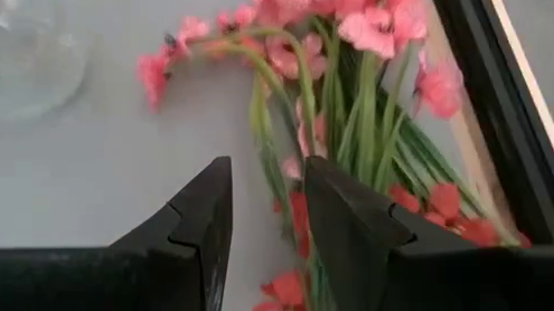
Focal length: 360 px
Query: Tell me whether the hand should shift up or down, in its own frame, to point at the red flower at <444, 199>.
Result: Down
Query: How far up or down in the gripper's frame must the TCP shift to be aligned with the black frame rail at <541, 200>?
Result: Down 2.2in
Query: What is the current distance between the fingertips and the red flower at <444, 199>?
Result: Roughly 4.4in
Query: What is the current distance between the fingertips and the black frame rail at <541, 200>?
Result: Roughly 7.0in
